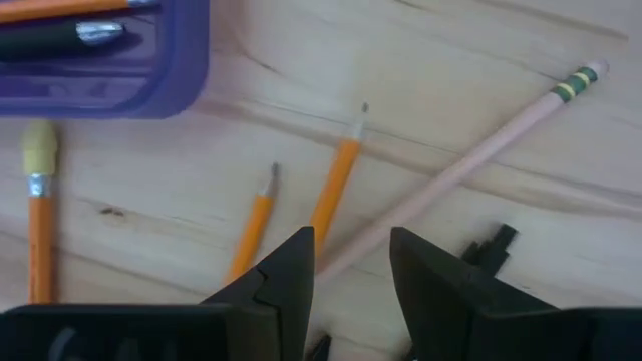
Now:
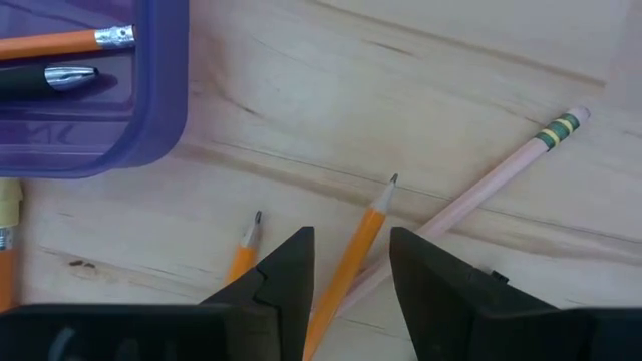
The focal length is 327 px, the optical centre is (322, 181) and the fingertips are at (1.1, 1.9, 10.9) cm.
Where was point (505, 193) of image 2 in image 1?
[516, 147]
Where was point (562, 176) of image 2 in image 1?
[576, 132]
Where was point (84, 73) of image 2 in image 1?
[113, 30]
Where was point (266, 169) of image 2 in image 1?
[282, 123]
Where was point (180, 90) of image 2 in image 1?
[200, 46]
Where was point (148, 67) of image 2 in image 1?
[171, 24]
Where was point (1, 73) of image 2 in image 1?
[37, 30]
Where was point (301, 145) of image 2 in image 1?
[316, 101]
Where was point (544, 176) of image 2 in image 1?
[557, 132]
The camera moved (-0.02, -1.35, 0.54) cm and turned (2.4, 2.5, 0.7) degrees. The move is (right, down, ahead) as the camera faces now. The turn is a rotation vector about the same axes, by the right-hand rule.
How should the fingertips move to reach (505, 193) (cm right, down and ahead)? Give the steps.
In image 1: (516, 147)
Lens distortion: small
Corrected for the turn = (516, 147) rotated by (-2.4, -2.5, -0.7) degrees = (496, 159)
Parallax in y = 159 - 193 = -34 px
Pixels from centre = 159 - 181 = -22 px
Depth = (focal length · move down - pixels from centre · move ahead) / parallax = (327 · (-1.35) - (-22) · 0.54) / (-34) = (-441.45 - (-11.88)) / (-34) = -429.57 / (-34) = 12.6 cm
Right of the camera = (x - centre x) · depth / focal length = (505 - 322) · 12.6 / 327 = 7.1 cm
Down from the camera = (y - centre y) · depth / focal length = (193 - 181) · 12.6 / 327 = 0.5 cm
Offset = (right, down, depth) - fingertips = (7.1, 0.5, 12.6) - (1.1, 1.9, 10.9) = (6.0, -1.4, 1.7) cm
Between the fingers? no
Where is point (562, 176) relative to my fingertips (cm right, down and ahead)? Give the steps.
In image 1: (576, 132)
Lens distortion: small
Corrected for the turn = (576, 132) rotated by (-2.4, -2.5, -0.7) degrees = (552, 144)
Parallax in y = 144 - 176 = -32 px
Pixels from centre = 144 - 181 = -37 px
Depth = (focal length · move down - pixels from centre · move ahead) / parallax = (327 · (-1.35) - (-37) · 0.54) / (-32) = (-441.45 - (-19.98)) / (-32) = -421.47 / (-32) = 13.2 cm
Right of the camera = (x - centre x) · depth / focal length = (562 - 322) · 13.2 / 327 = 9.7 cm
Down from the camera = (y - centre y) · depth / focal length = (176 - 181) · 13.2 / 327 = -0.2 cm
Offset = (right, down, depth) - fingertips = (9.7, -0.2, 13.2) - (1.1, 1.9, 10.9) = (8.6, -2.1, 2.3) cm
Between the fingers? no
